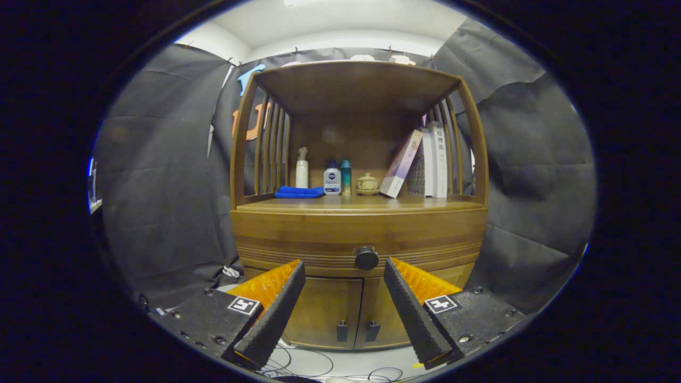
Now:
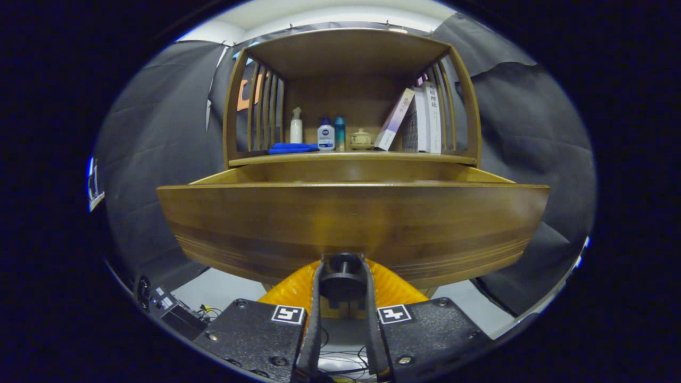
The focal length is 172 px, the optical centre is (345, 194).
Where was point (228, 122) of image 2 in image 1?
[236, 161]
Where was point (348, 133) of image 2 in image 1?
[354, 177]
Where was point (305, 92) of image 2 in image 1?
[311, 129]
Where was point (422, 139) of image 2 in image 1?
[428, 184]
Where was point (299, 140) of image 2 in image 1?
[305, 183]
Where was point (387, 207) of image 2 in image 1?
hidden
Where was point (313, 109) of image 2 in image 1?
[319, 148]
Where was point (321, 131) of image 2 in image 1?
[327, 175]
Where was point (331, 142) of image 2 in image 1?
[337, 187]
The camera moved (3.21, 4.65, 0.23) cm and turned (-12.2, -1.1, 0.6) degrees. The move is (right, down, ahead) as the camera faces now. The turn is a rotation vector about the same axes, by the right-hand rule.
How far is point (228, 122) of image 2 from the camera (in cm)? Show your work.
In image 1: (236, 161)
Lens distortion: too large to triangulate
Depth by eye ≈ 27.1 cm
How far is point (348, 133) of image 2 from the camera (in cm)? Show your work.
In image 1: (354, 177)
Lens distortion: too large to triangulate
Depth by eye ≈ 58.8 cm
